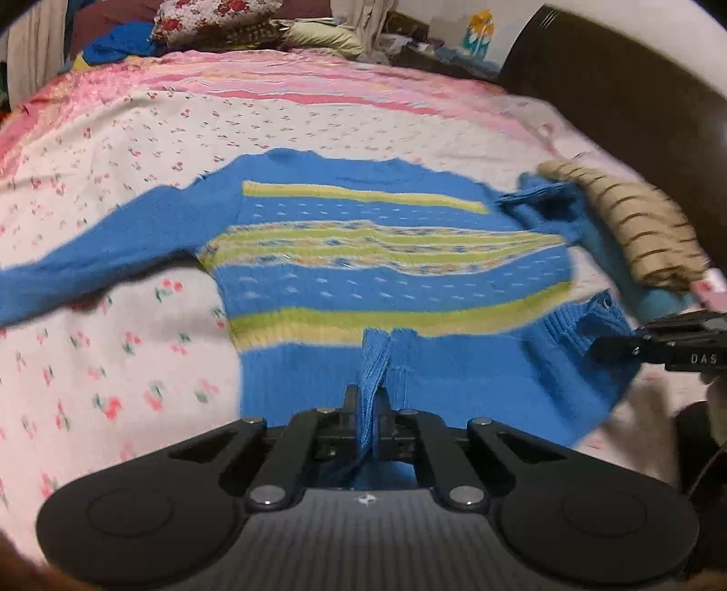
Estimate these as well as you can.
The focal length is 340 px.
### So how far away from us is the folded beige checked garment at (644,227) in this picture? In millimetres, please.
About 319 mm

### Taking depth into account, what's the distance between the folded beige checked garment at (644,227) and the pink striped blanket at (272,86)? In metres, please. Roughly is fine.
About 0.68 m

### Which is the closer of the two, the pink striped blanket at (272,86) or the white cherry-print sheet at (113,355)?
The white cherry-print sheet

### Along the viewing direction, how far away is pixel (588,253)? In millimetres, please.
About 407 mm

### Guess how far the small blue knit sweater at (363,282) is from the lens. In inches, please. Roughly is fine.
About 9 in

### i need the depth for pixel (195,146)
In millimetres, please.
About 323 mm

